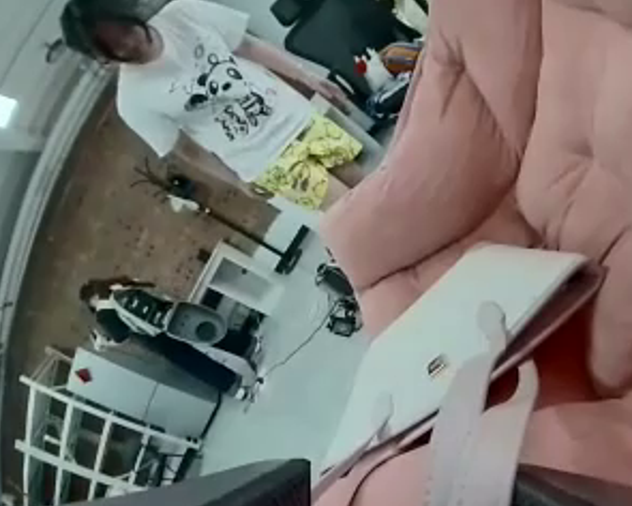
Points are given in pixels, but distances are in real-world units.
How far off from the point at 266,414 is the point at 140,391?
194.6 centimetres

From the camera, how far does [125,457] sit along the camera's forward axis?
368.0 centimetres

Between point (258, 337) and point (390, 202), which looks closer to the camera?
point (390, 202)

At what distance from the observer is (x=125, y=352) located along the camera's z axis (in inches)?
140.53

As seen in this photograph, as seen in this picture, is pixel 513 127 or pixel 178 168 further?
pixel 178 168

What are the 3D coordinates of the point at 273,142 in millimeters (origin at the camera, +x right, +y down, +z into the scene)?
(-165, -408, 1221)

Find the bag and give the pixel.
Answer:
(440, 344)

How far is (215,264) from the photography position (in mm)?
3470

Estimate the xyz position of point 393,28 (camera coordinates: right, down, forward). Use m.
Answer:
(0.381, -1.308, 1.698)

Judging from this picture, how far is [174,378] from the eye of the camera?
12.013 ft

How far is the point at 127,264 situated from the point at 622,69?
433.1cm

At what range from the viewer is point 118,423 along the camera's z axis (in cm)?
332.7

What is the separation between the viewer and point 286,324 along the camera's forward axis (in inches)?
117.07

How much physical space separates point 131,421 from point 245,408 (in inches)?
67.22

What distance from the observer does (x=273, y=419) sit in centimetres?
219.8

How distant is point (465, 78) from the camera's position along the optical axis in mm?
412

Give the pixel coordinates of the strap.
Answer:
(463, 481)

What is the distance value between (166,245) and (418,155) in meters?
3.798

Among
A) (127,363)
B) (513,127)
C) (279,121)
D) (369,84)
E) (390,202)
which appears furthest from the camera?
(127,363)
